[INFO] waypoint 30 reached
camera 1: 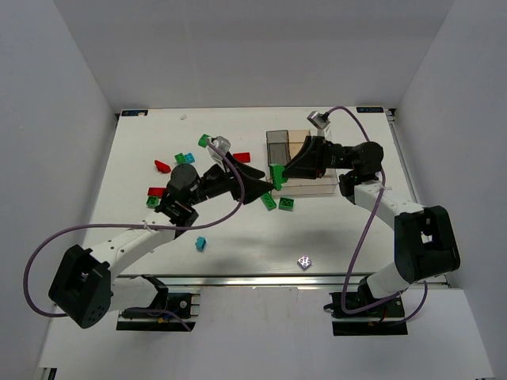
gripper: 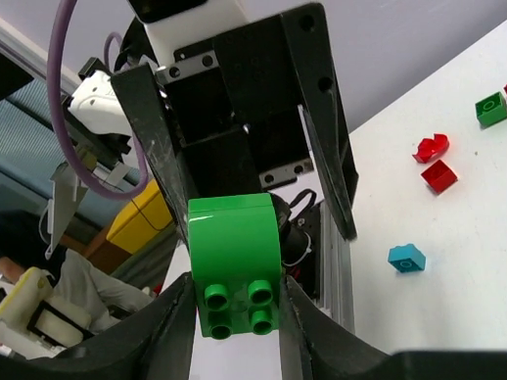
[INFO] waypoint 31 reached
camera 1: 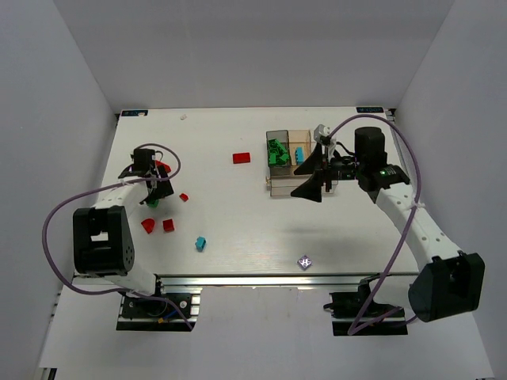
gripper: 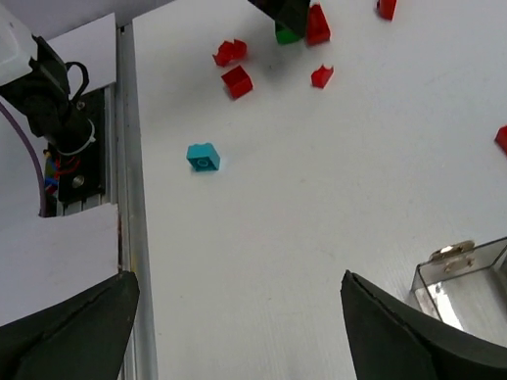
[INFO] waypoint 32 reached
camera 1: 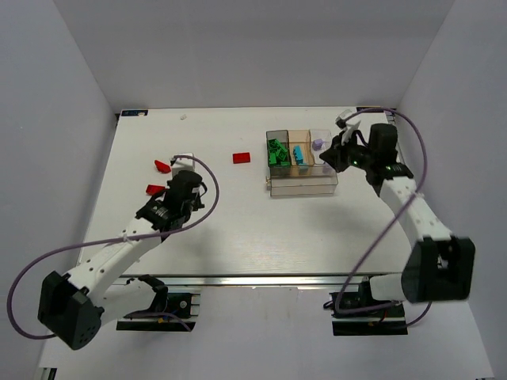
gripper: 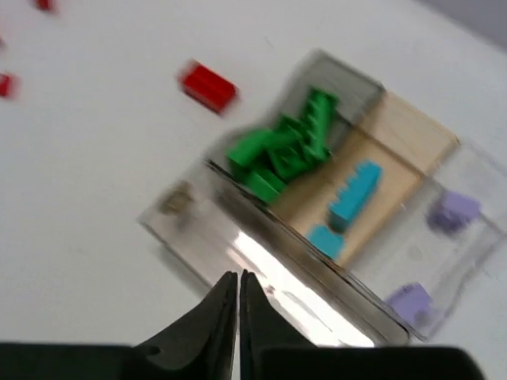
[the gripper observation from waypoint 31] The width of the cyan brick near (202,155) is 4.2 centimeters.
